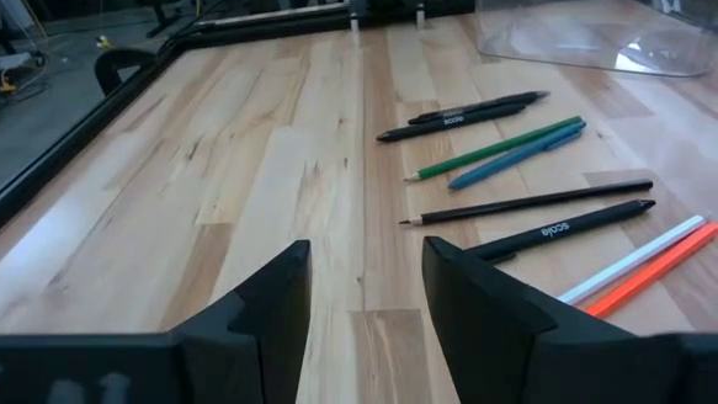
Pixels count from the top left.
Does the green pencil at pixel (478, 155) lie closer than 400 millimetres to the tips of the claw? Write 1 for yes and 0 for no.

1

What lateral correction lines the TCP up with the orange-red pencil at pixel (686, 248) in mm? No need to be exact. Don't use digits.

right by one hundred ninety-eight millimetres

Are my finger tips less than 500 millimetres off from the teal-blue pen at pixel (565, 134)? Write 1 for yes and 0 for no.

1

The black pen at pixel (494, 251) is to the right of the end effector, true? Write 1 for yes and 0 for no.

1

What forward advance puts the fingertips level with the orange-red pencil at pixel (686, 248) in mm? No need to be exact. Don't use digits.

one hundred seven millimetres

Camera distance of the black pen at pixel (494, 251) in mm? No need to be exact. Don't use digits.

two hundred forty-nine millimetres

